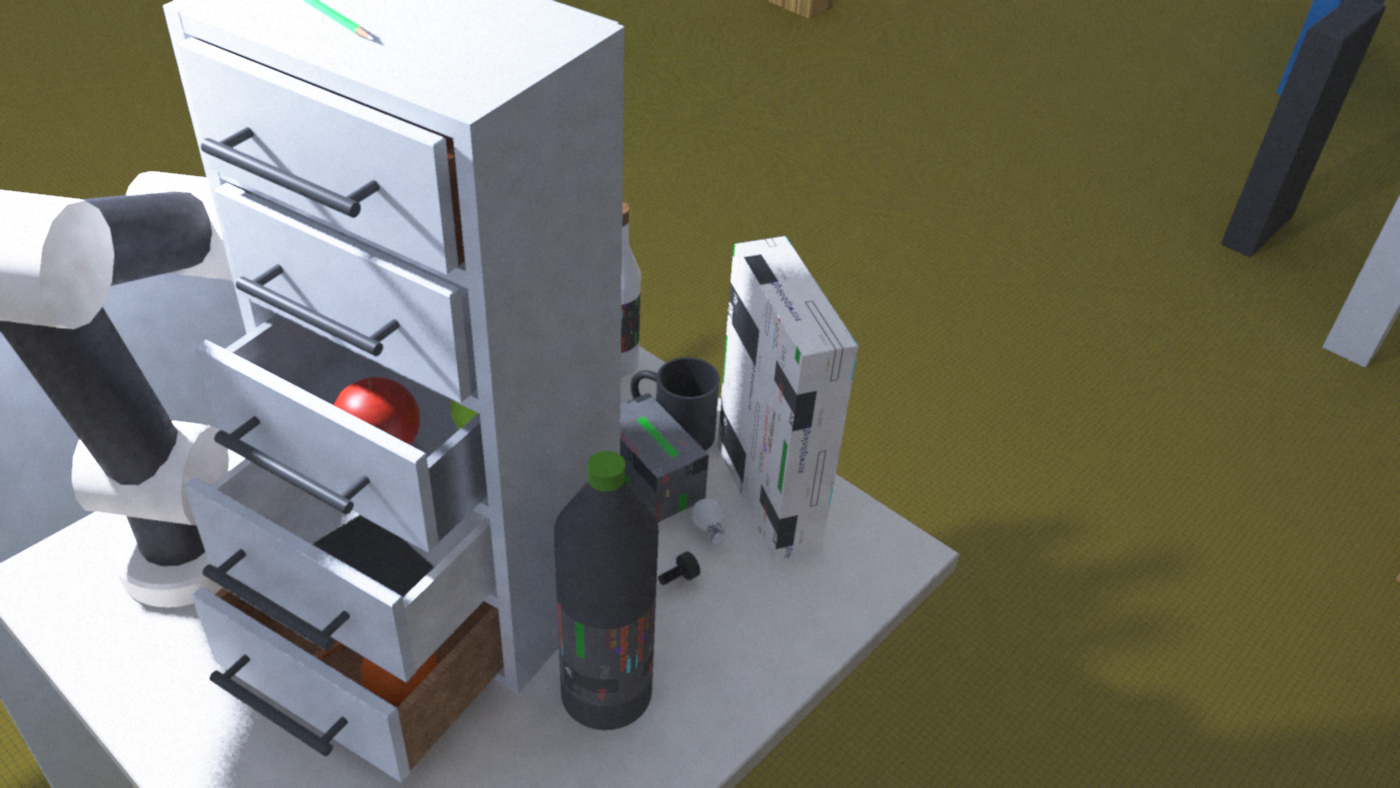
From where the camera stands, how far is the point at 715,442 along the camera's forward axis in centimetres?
144.6

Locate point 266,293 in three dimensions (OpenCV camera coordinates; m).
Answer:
(-0.326, -0.076, 0.921)

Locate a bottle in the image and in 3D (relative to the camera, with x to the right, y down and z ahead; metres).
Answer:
[606, 598], at (-0.078, 0.170, 1.020)

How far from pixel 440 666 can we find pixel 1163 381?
2111 millimetres

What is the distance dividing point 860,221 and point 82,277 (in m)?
2.42

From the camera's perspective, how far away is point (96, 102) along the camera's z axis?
340.8 cm

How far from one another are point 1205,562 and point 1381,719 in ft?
1.30

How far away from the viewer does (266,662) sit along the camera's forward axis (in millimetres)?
1093

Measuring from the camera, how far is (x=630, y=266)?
4.686 feet

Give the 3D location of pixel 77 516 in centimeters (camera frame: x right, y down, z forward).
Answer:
(-79.6, 15.7, 156.7)

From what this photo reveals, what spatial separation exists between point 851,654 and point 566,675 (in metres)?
0.29

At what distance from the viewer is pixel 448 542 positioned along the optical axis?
1.13 metres

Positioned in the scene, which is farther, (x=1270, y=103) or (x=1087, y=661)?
(x=1270, y=103)

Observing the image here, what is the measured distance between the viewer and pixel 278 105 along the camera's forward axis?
0.84 meters

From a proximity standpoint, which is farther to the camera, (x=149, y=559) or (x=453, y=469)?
(x=149, y=559)

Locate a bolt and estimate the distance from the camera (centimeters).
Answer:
(682, 569), 127.7 centimeters

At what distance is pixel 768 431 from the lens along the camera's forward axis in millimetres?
1252

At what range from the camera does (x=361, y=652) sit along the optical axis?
1.03 m

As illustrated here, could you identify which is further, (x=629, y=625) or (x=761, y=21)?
(x=761, y=21)
